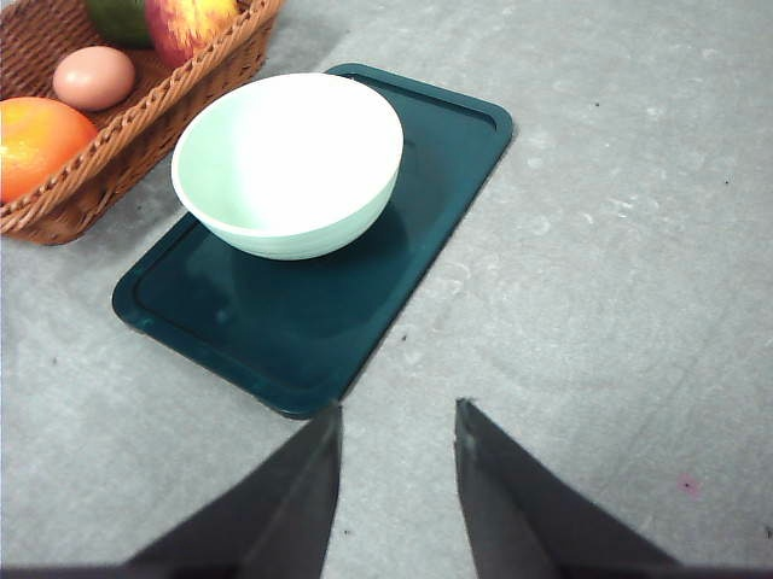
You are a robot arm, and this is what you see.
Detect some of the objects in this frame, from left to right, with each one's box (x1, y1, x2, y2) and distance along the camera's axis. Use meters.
- brown wicker basket: [0, 0, 283, 245]; 0.343 m
- orange fruit: [0, 96, 98, 204]; 0.336 m
- brown egg: [53, 46, 135, 111]; 0.401 m
- dark green tray: [114, 64, 513, 419]; 0.315 m
- light green bowl: [172, 74, 403, 259]; 0.367 m

